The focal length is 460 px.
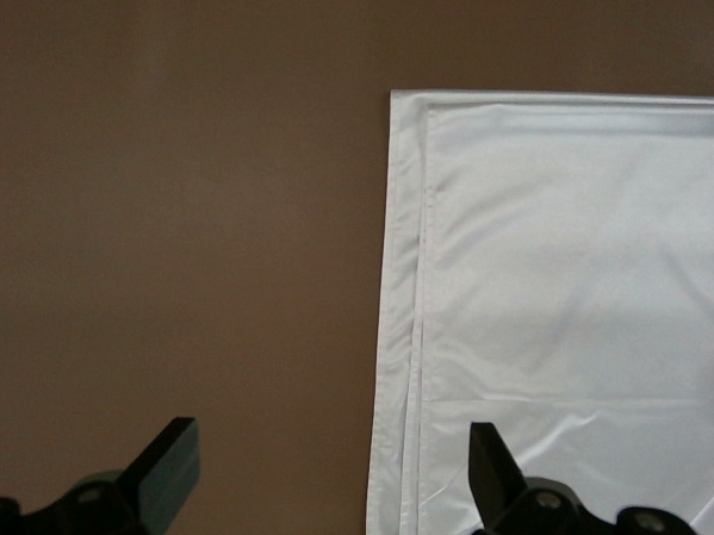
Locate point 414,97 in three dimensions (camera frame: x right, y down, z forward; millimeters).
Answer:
(66, -197, 532)

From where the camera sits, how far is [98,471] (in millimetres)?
606

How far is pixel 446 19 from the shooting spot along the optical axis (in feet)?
1.732

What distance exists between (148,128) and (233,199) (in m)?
0.134

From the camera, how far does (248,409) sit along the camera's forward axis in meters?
0.586

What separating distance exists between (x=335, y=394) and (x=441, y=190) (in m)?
0.283

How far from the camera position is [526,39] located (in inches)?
20.61

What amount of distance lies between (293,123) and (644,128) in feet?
1.331

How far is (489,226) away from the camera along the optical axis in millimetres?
543

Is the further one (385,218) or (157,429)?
(157,429)

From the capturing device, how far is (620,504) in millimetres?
565

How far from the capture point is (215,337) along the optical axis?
580mm

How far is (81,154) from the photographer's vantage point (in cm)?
56.9

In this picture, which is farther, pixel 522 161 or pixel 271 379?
pixel 271 379

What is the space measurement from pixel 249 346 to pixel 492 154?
1.228 feet

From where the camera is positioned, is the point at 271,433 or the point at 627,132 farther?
the point at 271,433

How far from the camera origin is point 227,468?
23.43 inches

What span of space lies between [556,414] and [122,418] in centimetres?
54.9

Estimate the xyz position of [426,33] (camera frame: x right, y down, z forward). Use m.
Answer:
(0.080, -0.270, 0.531)

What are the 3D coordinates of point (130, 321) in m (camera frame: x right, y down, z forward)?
(-0.286, 0.068, 0.585)

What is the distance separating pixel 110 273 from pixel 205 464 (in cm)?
27.2
